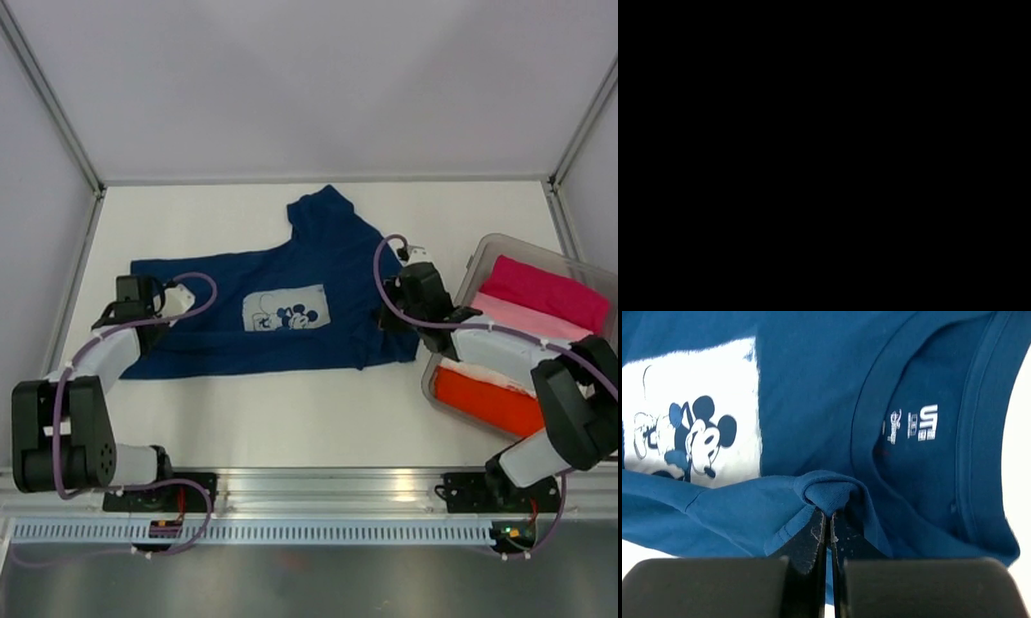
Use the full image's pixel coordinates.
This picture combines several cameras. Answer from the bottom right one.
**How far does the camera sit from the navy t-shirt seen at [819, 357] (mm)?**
210

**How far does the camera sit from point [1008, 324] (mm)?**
161

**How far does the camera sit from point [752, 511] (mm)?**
198

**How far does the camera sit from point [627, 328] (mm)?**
280

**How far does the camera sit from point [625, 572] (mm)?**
317

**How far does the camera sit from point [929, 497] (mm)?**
182

